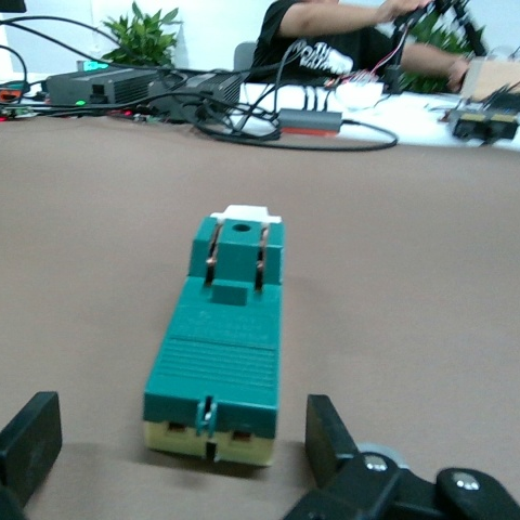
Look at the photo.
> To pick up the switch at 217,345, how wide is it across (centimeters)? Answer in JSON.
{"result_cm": 4.3}
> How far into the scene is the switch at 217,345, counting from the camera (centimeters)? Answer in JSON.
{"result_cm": 15.3}
